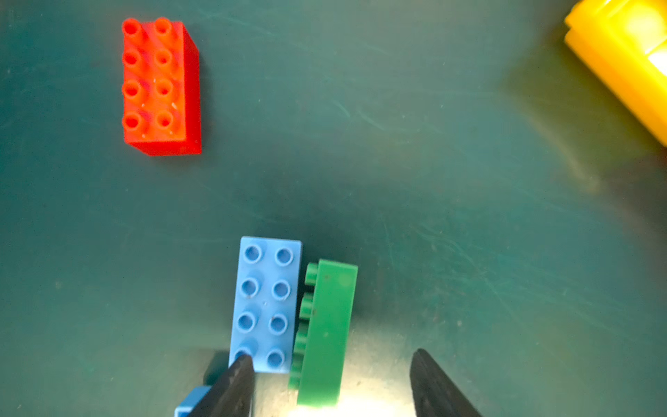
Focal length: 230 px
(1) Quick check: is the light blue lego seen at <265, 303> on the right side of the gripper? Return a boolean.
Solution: false
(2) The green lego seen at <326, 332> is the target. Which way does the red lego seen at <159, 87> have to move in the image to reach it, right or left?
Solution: right
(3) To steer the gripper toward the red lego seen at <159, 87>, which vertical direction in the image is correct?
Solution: up
